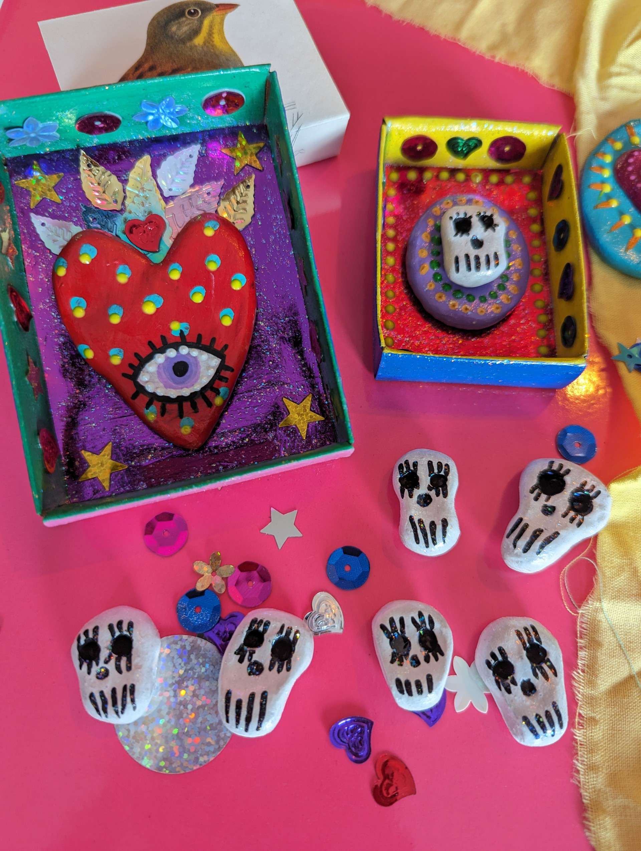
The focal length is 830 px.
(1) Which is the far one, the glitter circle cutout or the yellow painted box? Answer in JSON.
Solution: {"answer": "yellow painted box"}
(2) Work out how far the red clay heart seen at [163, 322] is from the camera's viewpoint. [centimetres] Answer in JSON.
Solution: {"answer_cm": 16.7}
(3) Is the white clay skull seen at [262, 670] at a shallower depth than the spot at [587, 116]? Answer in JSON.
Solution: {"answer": true}
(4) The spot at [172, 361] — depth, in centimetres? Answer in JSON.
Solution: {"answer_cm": 16.7}
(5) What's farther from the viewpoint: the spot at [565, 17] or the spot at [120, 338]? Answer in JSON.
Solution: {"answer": "spot at [565, 17]"}
